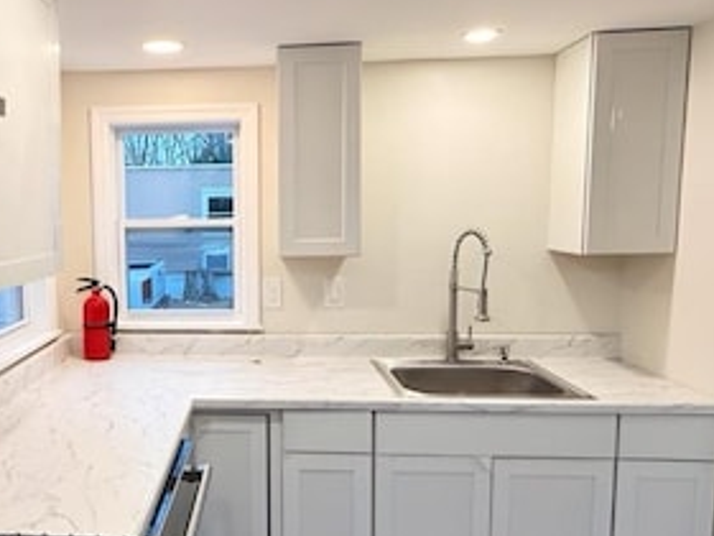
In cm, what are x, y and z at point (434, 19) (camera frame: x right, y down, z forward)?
(23, -83, 245)

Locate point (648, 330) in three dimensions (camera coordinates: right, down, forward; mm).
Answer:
(1072, 245, 2987)

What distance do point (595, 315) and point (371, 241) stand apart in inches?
38.8

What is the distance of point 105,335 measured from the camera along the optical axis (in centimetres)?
282

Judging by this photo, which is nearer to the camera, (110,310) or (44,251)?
(44,251)

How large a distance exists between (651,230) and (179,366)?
184cm

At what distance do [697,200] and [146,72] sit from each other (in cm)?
214

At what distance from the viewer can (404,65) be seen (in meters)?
3.06

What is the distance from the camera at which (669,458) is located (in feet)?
8.29

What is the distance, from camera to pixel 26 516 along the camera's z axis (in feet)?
4.37

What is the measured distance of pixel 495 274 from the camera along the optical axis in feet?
10.4

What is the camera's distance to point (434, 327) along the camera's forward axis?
3.14 meters

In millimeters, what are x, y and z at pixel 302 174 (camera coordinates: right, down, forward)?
(-240, -367, 2764)

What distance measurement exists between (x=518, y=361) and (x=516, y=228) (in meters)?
0.56

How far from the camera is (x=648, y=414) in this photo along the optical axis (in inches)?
98.9

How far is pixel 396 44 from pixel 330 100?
1.07ft

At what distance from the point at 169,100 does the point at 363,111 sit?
2.72 feet

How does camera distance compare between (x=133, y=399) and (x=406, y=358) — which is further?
(x=406, y=358)

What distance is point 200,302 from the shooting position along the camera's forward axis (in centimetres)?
308

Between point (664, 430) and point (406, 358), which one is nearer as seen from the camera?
point (664, 430)

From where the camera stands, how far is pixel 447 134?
3089mm

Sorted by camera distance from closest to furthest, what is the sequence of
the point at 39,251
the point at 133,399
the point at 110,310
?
the point at 39,251 → the point at 133,399 → the point at 110,310

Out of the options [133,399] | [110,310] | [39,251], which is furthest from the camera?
[110,310]
